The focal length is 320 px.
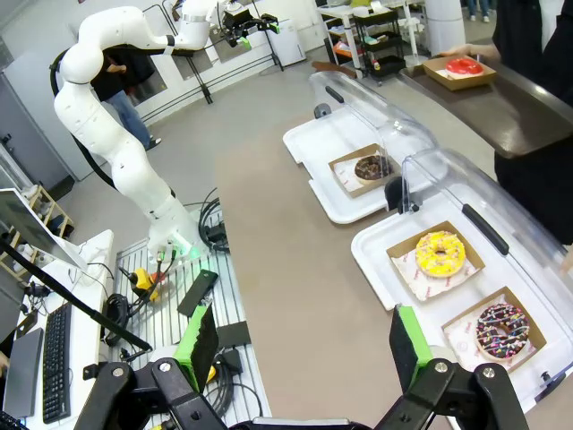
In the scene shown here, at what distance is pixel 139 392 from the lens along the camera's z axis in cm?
8.7

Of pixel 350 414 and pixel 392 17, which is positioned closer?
pixel 350 414

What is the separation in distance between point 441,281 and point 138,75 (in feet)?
14.30

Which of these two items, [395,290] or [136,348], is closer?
[395,290]

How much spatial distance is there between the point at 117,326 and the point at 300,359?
16.48 inches

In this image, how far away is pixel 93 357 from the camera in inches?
30.70

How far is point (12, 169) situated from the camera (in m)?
2.65

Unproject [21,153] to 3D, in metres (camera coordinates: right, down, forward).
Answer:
(-3.864, -1.001, 3.506)

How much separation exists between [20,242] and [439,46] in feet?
14.68

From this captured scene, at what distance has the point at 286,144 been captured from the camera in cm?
94.9

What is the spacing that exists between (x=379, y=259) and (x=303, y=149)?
1.480 feet

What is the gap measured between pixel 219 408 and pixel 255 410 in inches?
3.35

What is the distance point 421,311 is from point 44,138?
193.27 inches

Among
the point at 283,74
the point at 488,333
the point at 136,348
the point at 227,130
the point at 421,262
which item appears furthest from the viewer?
the point at 283,74

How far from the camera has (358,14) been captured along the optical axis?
2544 millimetres

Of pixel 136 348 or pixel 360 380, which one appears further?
pixel 136 348

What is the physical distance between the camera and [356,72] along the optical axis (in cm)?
311.0

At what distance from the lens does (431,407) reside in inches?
2.93

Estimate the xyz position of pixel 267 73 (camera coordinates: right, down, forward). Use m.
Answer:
(-0.258, -1.959, 3.954)

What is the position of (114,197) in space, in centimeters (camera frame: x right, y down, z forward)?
(-185.0, -26.8, 314.2)

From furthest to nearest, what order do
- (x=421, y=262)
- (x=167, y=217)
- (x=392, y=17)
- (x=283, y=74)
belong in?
(x=283, y=74) > (x=392, y=17) > (x=167, y=217) > (x=421, y=262)

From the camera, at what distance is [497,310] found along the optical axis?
42.5 centimetres

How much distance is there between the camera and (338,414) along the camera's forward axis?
44.7cm
